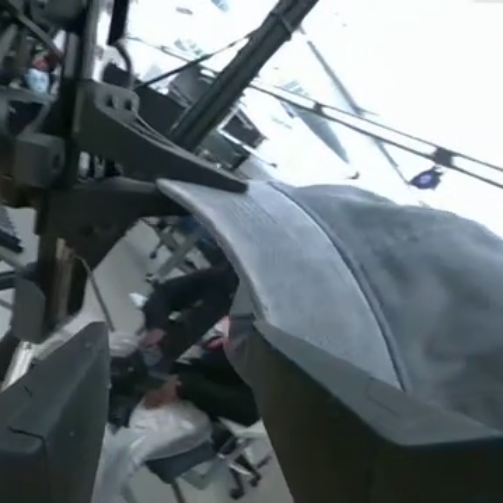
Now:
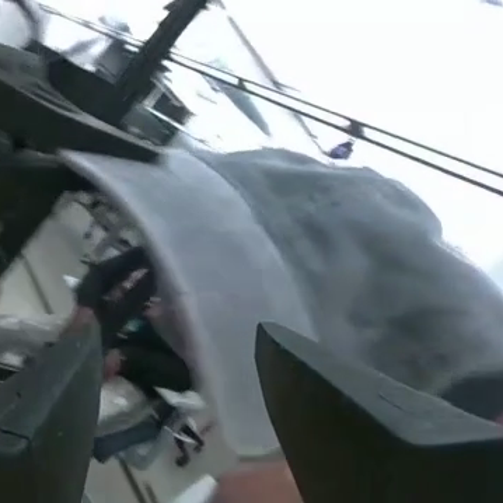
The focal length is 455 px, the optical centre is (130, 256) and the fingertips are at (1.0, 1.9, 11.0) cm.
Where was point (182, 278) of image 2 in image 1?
[264, 302]
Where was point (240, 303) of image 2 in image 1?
[316, 330]
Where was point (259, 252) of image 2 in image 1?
[338, 281]
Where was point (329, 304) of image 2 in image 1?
[407, 336]
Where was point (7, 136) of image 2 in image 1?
[102, 162]
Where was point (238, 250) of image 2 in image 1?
[317, 277]
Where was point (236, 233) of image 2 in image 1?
[315, 261]
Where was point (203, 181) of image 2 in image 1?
[284, 211]
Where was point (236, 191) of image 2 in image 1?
[315, 221]
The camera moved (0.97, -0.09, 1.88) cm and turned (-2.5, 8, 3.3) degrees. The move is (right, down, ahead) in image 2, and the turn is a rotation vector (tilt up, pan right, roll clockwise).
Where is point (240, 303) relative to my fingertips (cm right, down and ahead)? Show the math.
In image 1: (316, 330)
Lens distortion: small, but the shift is too small to rely on once the turn is undone
Estimated depth ~ 16.3 cm
Right of the camera = (x - centre x) * depth / focal length = (240 - 130) * 16.3 / 455 = 3.9 cm
Down from the camera = (y - centre y) * depth / focal length = (303 - 256) * 16.3 / 455 = 1.7 cm
From the fingertips = (right, down, depth) - fingertips = (3.9, 1.7, 16.3) - (1.0, 1.9, 11.0) = (2.9, -0.2, 5.3) cm
Between the fingers? no
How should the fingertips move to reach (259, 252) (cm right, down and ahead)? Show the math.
In image 1: (338, 281)
Lens distortion: small
Corrected for the turn = (338, 281) rotated by (2.5, -8, -3.3) degrees = (266, 251)
Parallax in x = 266 - 259 = 7 px, too small to triangulate
Estimated depth ~ 17.9 cm
Right of the camera = (x - centre x) * depth / focal length = (259 - 130) * 17.9 / 455 = 5.1 cm
Down from the camera = (y - centre y) * depth / focal length = (252 - 256) * 17.9 / 455 = -0.2 cm
From the fingertips = (right, down, depth) - fingertips = (5.1, -0.2, 17.9) - (1.0, 1.9, 11.0) = (4.1, -2.1, 6.9) cm
Between the fingers? no
